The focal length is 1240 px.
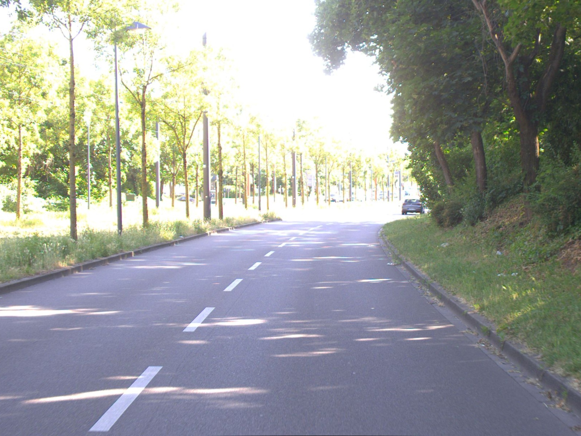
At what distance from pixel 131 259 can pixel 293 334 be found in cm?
1585

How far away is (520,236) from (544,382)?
14.0 metres

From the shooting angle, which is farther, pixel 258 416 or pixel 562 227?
pixel 562 227

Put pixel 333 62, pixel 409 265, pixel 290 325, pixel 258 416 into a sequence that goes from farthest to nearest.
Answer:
pixel 333 62 → pixel 409 265 → pixel 290 325 → pixel 258 416

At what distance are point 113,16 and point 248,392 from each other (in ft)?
64.8

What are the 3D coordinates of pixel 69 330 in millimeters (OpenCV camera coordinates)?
(-2507, 1267, 14191)

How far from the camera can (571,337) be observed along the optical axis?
34.5 feet

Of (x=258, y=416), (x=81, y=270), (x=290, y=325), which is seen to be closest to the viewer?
(x=258, y=416)

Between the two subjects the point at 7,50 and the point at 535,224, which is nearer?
the point at 535,224

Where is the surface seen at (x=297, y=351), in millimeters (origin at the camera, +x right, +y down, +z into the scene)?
(68, 1330, 12518)

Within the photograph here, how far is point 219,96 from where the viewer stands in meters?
49.2

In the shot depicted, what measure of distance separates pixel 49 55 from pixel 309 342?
156 ft

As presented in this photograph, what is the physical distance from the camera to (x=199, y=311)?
16655 millimetres

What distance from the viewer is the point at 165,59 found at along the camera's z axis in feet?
136

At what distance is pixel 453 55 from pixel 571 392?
15.8m

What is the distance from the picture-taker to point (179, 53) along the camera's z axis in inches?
1517

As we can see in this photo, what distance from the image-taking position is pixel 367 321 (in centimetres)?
1545

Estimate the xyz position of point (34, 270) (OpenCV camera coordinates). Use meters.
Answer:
(-4.40, 0.89, 21.45)

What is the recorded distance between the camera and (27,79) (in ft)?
196

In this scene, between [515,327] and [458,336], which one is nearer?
[515,327]

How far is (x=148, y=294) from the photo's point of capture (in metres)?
19.3

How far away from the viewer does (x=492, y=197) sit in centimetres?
3492

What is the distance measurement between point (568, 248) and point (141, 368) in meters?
9.89
